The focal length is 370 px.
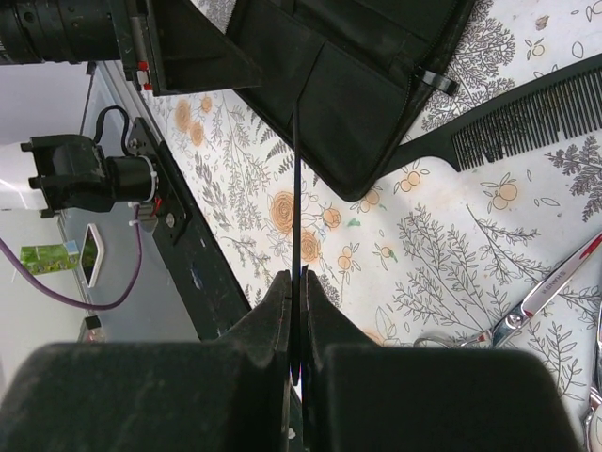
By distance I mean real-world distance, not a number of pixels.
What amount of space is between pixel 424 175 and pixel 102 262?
700mm

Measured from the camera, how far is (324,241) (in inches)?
12.60

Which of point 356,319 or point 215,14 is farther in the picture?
point 215,14

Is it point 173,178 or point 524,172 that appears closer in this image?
point 524,172

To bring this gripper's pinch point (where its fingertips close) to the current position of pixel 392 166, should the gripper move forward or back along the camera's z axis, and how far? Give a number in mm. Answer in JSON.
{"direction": "forward", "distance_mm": 116}

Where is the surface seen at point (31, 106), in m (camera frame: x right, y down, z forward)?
(-0.494, -0.225, 0.668)

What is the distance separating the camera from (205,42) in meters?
0.262

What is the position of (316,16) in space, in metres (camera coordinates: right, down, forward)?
(0.012, -0.169, 0.291)

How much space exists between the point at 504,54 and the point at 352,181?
12.5 centimetres

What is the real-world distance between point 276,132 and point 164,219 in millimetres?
263

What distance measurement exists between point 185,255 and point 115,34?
0.973ft

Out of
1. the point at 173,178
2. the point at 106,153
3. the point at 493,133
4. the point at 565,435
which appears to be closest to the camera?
the point at 565,435

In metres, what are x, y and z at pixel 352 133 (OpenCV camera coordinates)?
(0.038, -0.073, 0.279)

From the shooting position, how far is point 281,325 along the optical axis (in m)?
0.088

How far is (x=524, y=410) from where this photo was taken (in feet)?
0.099

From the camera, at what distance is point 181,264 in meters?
0.509

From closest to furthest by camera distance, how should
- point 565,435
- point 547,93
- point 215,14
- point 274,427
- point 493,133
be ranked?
point 565,435 → point 274,427 → point 547,93 → point 493,133 → point 215,14

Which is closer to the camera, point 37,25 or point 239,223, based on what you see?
point 37,25

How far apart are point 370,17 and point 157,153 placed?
364 millimetres

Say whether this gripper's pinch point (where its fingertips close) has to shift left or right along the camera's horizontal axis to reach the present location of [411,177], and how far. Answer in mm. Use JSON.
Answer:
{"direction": "right", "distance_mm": 78}

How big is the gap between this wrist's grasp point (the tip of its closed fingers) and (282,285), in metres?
0.028

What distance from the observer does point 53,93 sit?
2.204 feet

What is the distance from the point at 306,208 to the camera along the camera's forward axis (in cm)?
33.1

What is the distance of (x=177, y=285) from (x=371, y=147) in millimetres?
369

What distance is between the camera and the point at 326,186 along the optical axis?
0.312 m

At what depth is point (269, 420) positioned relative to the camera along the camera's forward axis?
56mm

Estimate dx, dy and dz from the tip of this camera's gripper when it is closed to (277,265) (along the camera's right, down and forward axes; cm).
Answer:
(-2.3, 1.5, 21.8)
